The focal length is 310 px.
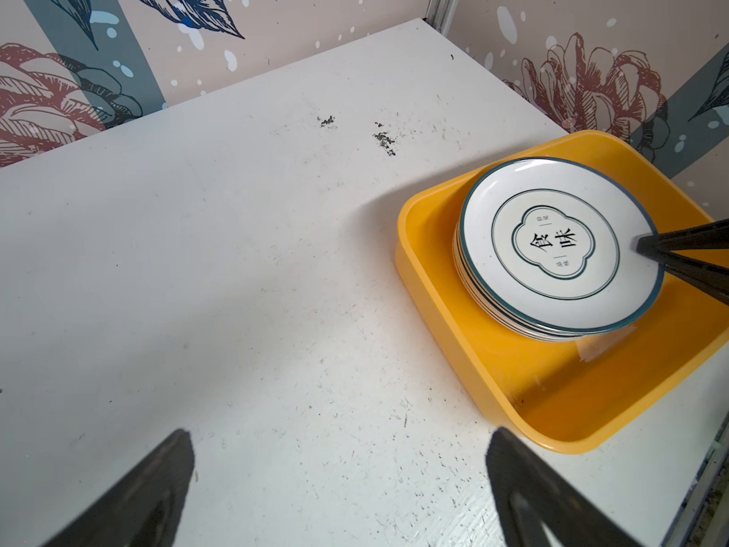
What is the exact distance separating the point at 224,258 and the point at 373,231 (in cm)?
18.0

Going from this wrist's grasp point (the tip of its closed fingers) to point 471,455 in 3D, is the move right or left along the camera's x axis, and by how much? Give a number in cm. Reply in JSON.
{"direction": "right", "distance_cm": 10.6}

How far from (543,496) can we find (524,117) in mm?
590

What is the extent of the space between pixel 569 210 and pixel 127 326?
46.4cm

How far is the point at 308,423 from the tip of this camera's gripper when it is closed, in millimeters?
211

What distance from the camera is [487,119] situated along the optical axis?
51.8 cm

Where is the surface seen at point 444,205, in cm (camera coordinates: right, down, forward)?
(9.0, -7.2, 35.8)

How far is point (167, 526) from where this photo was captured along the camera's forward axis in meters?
0.079

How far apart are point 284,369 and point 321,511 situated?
4.49 inches

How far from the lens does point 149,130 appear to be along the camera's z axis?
0.395 metres

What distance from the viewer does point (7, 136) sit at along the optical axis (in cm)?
33.0

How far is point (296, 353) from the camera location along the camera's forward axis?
0.309m

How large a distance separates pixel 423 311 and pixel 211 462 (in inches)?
9.20

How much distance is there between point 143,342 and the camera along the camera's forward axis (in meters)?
0.285

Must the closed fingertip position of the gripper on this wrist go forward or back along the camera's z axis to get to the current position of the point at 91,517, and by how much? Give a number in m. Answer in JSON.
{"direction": "back", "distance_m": 0.036}

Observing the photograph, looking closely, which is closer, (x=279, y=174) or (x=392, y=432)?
(x=392, y=432)

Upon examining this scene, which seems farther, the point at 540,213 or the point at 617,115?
the point at 617,115

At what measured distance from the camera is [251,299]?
323 millimetres

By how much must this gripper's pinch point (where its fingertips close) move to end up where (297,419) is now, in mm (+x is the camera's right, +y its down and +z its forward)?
(-54, 78, 189)

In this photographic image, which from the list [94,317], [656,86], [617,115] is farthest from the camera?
[617,115]

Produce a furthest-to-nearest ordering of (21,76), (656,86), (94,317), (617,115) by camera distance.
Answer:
(617,115), (656,86), (21,76), (94,317)

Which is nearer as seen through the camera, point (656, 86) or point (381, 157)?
point (381, 157)

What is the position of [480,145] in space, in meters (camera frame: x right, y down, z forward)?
(0.176, -0.186, 0.488)

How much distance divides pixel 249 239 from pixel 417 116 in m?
0.326

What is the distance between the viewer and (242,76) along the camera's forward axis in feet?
1.565

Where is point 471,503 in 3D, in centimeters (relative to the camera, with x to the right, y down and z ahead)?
(9.2, 18.8, 28.3)

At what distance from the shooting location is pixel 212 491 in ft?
0.819
